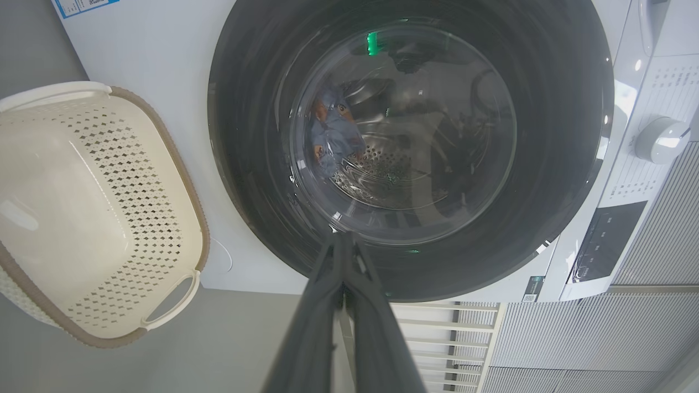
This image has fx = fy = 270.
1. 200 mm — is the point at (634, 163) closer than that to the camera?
No.
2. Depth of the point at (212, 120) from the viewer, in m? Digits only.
0.329
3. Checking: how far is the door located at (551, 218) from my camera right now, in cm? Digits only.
31.4
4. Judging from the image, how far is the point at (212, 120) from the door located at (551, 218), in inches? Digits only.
16.7
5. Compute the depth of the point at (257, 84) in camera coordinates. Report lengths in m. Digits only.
0.308
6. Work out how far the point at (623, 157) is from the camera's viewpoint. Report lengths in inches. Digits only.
12.0
